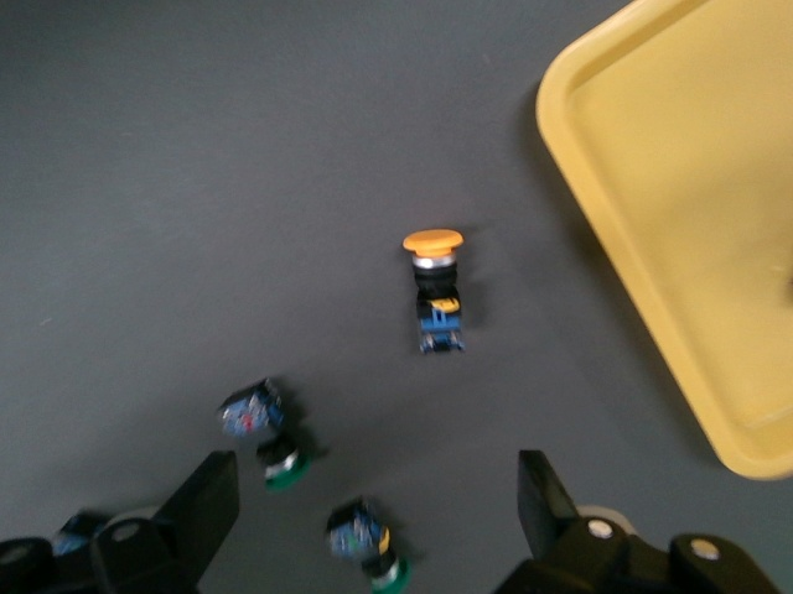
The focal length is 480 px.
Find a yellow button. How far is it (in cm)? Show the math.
Position in the image: (434, 241)
Opposite edges: (403, 243), (461, 243)
Size in pixels = 461 - 403 = 58 px
True size: about 3.7 cm
Depth = focal length * true size / size in pixels = 480 * 3.7 / 58 = 30.6 cm
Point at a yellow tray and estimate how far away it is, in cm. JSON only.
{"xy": [664, 110], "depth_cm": 29.4}
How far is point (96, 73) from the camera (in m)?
0.305
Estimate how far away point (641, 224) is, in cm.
31.7
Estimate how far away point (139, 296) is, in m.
0.353
